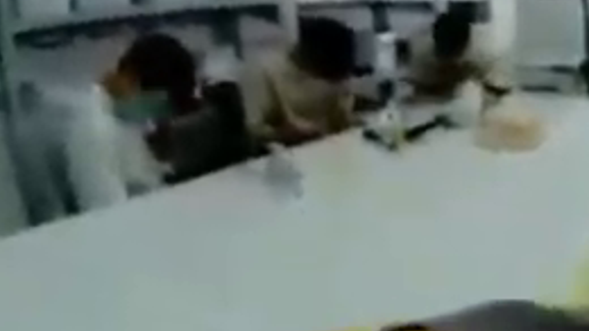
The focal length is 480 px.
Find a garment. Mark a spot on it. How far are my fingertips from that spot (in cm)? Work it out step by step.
Where the fingertips would meet: pixel (355, 303), depth ≈ 12.4 cm
Garment: pixel (286, 100), depth ≈ 194.9 cm
Ahead = object depth - fingertip depth = 194.9 - 12.4 = 182.5 cm
Right of the fingertips ≈ -31.8 cm
Down from the fingertips ≈ -12.0 cm
Total distance = sqrt(ahead^2 + right^2 + down^2) = sqrt(182.5^2 + (-31.8)^2 + (-12.0)^2) = 185.6 cm
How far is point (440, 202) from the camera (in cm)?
92.9
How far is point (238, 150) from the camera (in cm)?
242.9
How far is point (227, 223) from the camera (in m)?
0.901
